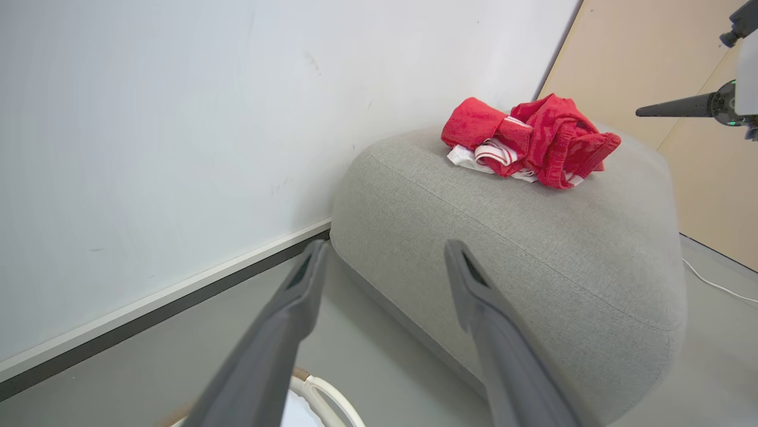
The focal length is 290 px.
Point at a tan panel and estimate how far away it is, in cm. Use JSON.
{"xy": [652, 54], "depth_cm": 107.1}
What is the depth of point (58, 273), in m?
0.367
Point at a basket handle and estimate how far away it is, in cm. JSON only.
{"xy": [313, 392], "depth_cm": 36.8}
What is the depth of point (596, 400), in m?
0.334
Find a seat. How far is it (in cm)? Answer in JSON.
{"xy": [533, 249], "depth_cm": 37.9}
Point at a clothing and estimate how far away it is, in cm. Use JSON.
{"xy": [527, 139], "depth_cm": 42.2}
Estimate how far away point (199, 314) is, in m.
0.560
